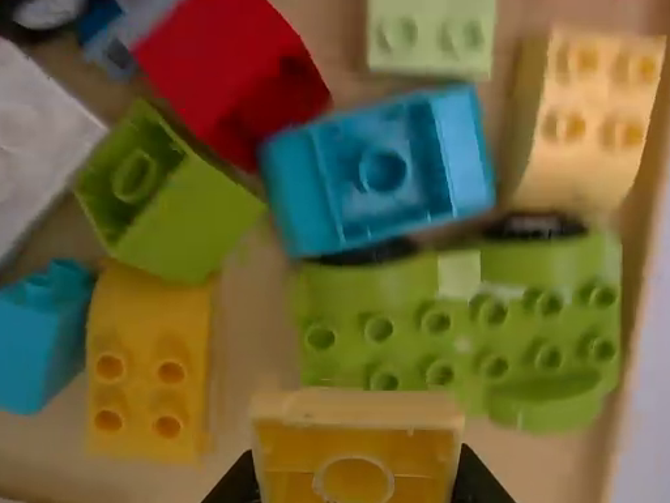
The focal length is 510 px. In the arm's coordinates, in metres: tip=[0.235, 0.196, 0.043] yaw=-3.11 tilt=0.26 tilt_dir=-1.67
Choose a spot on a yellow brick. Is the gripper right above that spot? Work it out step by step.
Yellow brick: pixel (355, 423)
Going straight down, the gripper lands at: (356, 476)
Offset right in the image ≈ 0.000 m
Offset up in the image ≈ 0.020 m
Image right, in the arm's axes = (cos(yaw), sin(yaw)) = (cos(-3.11), sin(-3.11)) = (-1.000, -0.032)
Image up, in the arm's axes = (-sin(yaw), cos(yaw)) = (0.032, -1.000)
Move = offset right · image right + offset up · image up = 0.000 · (-1.000, -0.032) + 0.020 · (0.032, -1.000) = (0.001, -0.020) m
New position = tip + move = (0.235, 0.196) + (0.001, -0.020) = (0.236, 0.176) m
Distance to move = √(0.001² + (-0.020)²) = 0.02002 m
Lined up (within 0.02 m)? 0.02002 ≥ 0.02, so no
